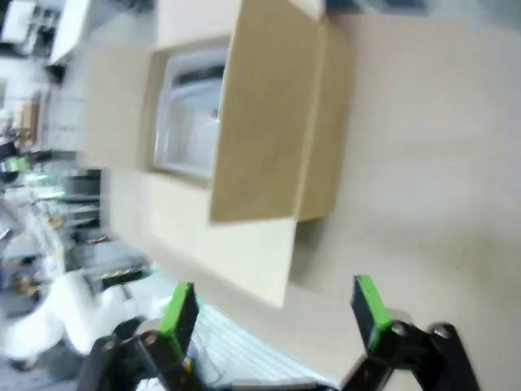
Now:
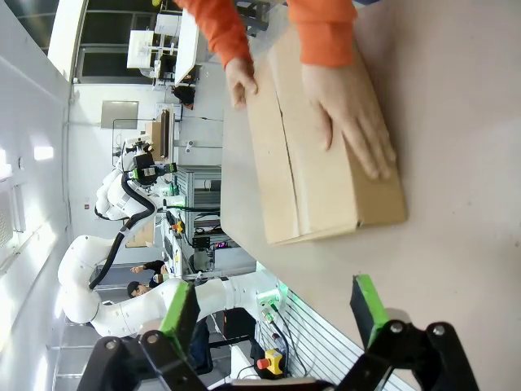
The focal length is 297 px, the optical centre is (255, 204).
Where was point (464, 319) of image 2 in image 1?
hidden
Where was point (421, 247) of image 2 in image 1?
[354, 260]
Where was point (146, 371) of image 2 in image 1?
on the gripper
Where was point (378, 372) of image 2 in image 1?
on the gripper
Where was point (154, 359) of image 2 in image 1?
on the gripper
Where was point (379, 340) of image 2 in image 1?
on the gripper
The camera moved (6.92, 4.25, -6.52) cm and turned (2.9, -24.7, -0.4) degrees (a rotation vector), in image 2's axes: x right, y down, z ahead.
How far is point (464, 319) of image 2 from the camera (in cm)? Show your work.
In image 1: hidden, so can't triangulate
Estimated depth ≈ 30.2 cm
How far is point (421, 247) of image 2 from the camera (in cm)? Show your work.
In image 1: (354, 260)
Lens distortion: too large to triangulate
Estimated depth ≈ 38.4 cm
